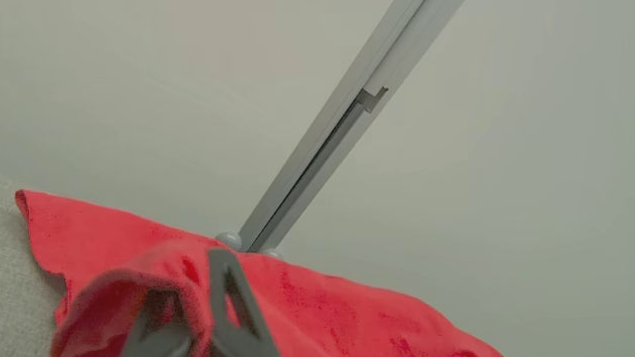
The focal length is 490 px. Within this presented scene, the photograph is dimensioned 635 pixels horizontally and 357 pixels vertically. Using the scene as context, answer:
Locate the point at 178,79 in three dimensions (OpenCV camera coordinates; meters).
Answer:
(-0.159, -0.114, 0.561)

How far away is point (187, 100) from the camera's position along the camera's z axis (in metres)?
0.573

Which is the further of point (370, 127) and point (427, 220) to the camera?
point (427, 220)

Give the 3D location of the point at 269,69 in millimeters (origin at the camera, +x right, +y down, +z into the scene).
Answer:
(-56, -124, 585)

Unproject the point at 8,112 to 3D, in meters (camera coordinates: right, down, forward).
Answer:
(-0.355, -0.081, 0.522)

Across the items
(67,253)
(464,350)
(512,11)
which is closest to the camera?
(67,253)

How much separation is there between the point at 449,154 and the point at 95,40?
46.2 centimetres

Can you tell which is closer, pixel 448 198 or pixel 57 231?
pixel 57 231

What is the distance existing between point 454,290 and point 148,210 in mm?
490

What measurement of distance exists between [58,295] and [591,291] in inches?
34.07

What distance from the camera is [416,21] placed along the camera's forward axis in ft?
2.000

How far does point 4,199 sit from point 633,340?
104.4cm

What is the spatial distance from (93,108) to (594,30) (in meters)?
0.593

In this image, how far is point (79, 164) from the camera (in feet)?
1.872

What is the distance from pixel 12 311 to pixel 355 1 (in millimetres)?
486

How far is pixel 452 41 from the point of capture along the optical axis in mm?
628

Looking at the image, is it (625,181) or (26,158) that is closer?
(26,158)

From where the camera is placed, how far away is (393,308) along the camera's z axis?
1.247ft

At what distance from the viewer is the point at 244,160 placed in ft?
2.055

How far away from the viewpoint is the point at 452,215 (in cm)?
74.5

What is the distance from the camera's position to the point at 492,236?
30.64 inches

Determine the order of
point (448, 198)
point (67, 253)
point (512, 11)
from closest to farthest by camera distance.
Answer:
point (67, 253)
point (512, 11)
point (448, 198)

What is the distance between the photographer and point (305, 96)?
61.0cm
